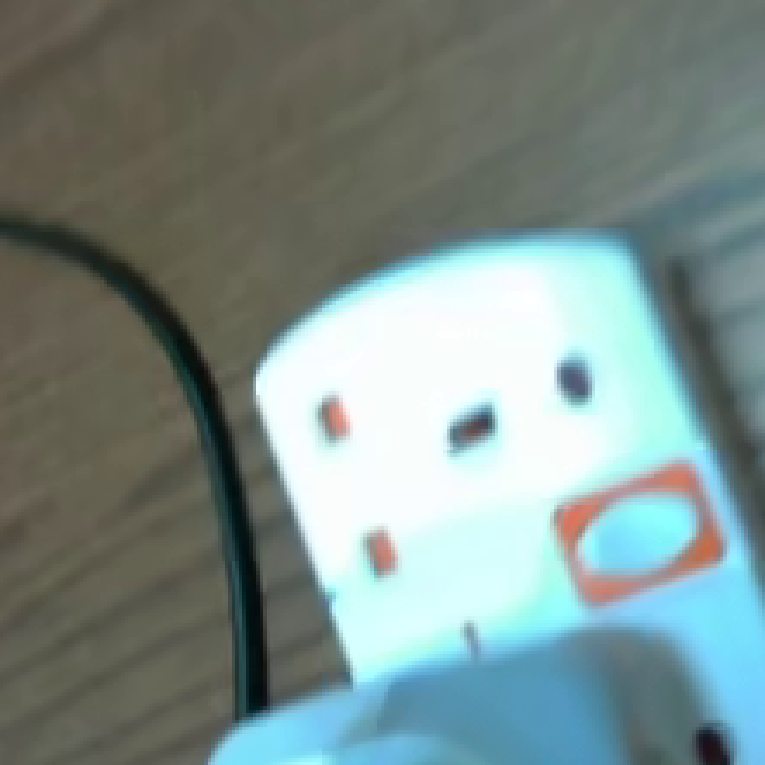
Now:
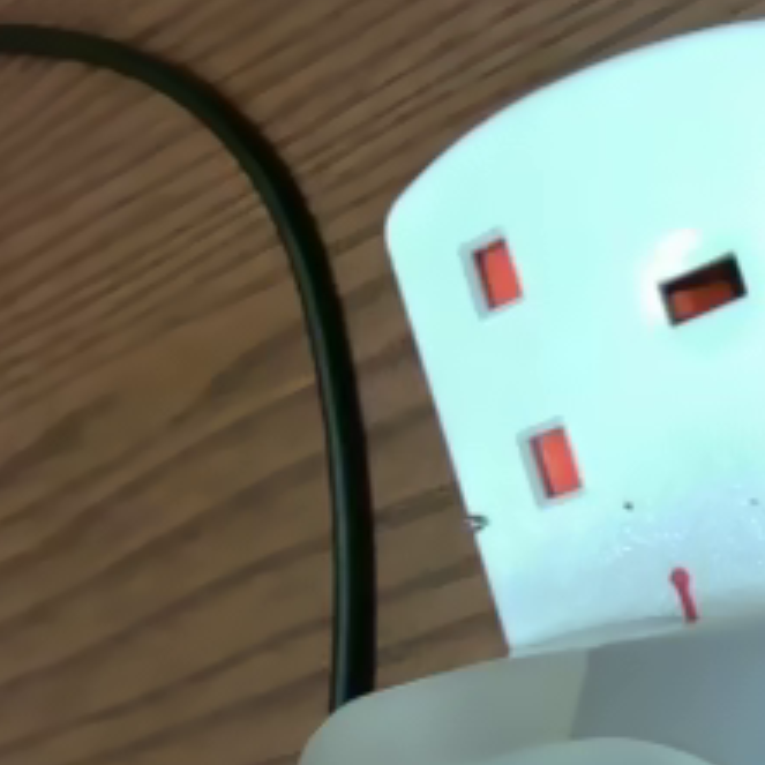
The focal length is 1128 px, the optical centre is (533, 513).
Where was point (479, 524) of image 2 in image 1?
[331, 597]
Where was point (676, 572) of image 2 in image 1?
[467, 625]
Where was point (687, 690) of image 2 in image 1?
[445, 699]
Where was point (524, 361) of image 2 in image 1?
[356, 478]
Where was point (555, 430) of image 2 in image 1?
[381, 529]
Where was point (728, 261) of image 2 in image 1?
[488, 408]
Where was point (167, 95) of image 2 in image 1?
[85, 268]
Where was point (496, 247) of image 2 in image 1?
[333, 400]
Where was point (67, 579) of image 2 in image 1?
[14, 657]
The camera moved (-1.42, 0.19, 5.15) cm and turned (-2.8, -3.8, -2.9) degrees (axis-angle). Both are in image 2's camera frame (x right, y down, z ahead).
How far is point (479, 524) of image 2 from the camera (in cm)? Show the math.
Same point in image 1: (331, 597)
Lens distortion: small
Without the rotation = (331, 597) rotated by (2.8, 3.8, 2.9) degrees = (405, 533)
Disparity in x = 405 − 479 = -74 px
Pixels from centre = 405 − 533 = -128 px
Depth = (focal length × move right − pixels from centre × move ahead) / disparity = (1128 × (-1.42) − (-128) × 5.15) / (-74) = (-1601.76 − (-659.2)) / (-74) = -942.56 / (-74) = 12.7 cm
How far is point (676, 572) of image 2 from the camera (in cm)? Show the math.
Same point in image 1: (467, 625)
Lens distortion: small
Without the rotation = (467, 625) rotated by (2.8, 3.8, 2.9) degrees = (538, 568)
Disparity in x = 538 − 676 = -138 px
Pixels from centre = 538 − 533 = 5 px
Depth = (focal length × move right − pixels from centre × move ahead) / disparity = (1128 × (-1.42) − 5 × 5.15) / (-138) = (-1601.76 − 25.75) / (-138) = -1627.51 / (-138) = 11.8 cm
